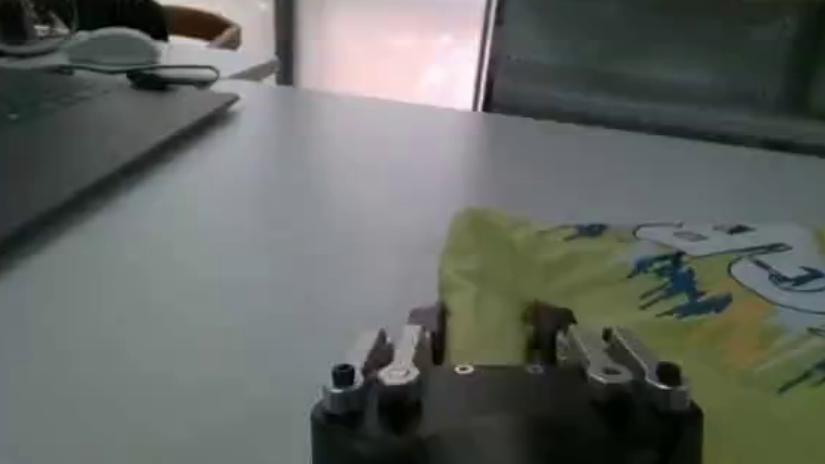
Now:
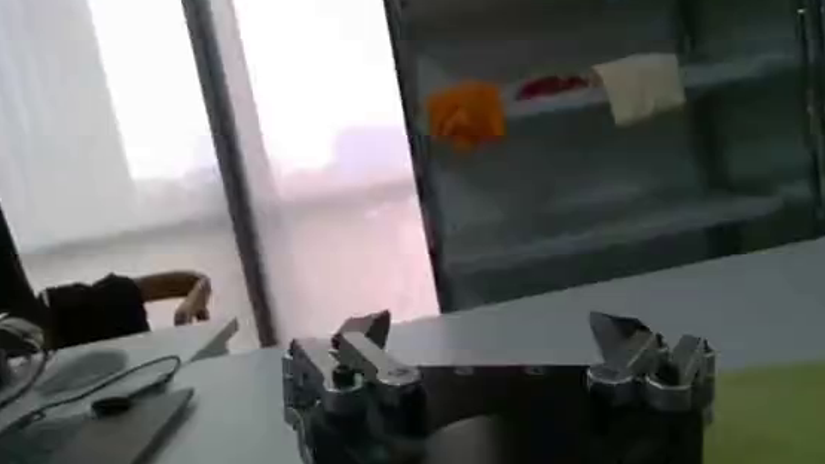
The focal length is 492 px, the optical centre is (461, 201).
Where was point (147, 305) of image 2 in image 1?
[171, 37]
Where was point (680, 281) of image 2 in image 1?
[778, 163]
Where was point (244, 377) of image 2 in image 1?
[290, 104]
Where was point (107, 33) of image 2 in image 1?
out of view
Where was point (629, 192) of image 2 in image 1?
[700, 82]
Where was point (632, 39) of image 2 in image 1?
out of view
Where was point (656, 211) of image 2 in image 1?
[727, 108]
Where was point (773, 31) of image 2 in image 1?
out of view
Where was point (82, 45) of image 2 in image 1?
out of view
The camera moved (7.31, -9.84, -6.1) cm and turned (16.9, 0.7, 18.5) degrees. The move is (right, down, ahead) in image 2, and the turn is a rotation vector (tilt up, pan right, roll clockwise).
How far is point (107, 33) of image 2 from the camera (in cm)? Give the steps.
In image 1: out of view, so can't triangulate
Depth by eye ~ 175.1 cm
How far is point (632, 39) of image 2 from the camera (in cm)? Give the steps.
In image 1: out of view, so can't triangulate
Depth by eye ~ 160.9 cm
